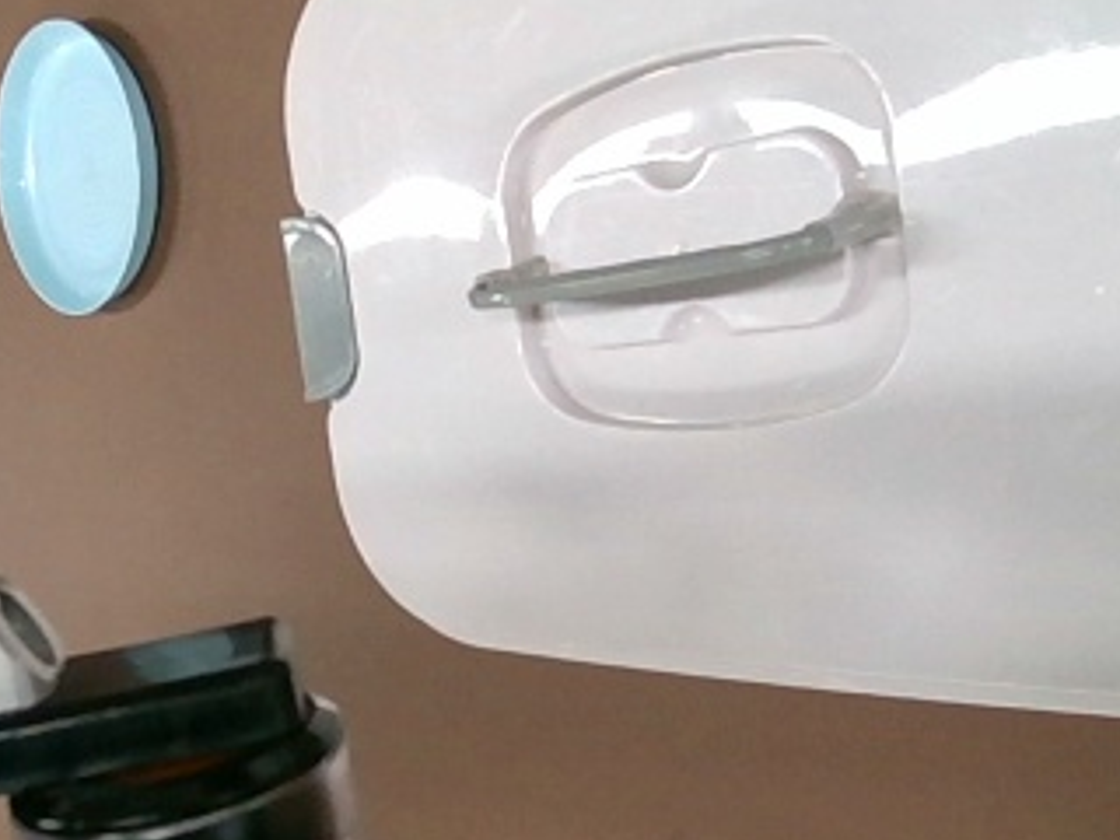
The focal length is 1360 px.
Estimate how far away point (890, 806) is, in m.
0.518
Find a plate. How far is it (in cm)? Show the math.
Position in the image: (75, 131)
Edges: (77, 22), (77, 313)
Size in the image = 313 - 22 = 291 px
Actual size ≈ 18.5 cm
Distance from the camera = focal length · actual size / size in the image = 1360 · 18.5 / 291 = 86.5 cm
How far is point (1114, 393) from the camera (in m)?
0.289
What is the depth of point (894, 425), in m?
0.330
